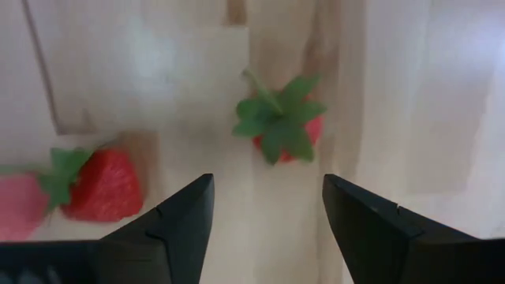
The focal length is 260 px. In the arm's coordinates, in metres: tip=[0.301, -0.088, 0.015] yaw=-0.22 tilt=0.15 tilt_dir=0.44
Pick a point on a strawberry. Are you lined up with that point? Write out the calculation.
Strawberry: pixel (282, 130)
Where the gripper would land: (266, 165)
Offset right in the picture ≈ 0.007 m
Offset up in the picture ≈ 0.019 m
Picture right, in the arm's axes = (cos(yaw), sin(yaw)) = (cos(-0.22), sin(-0.22)) = (0.976, -0.218)
Picture up, in the arm's axes = (-sin(yaw), cos(yaw)) = (0.218, 0.976)
Move = offset right × picture right + offset up × picture up = 0.007 × (0.976, -0.218) + 0.019 × (0.218, 0.976) = (0.011, 0.017) m
Target = tip + move = (0.301, -0.088) + (0.011, 0.017) = (0.312, -0.071) m
Distance to move = √(0.011² + 0.017²) = 0.02025 m
Lined up (within 0.02 m)? 0.02025 ≥ 0.02, so no
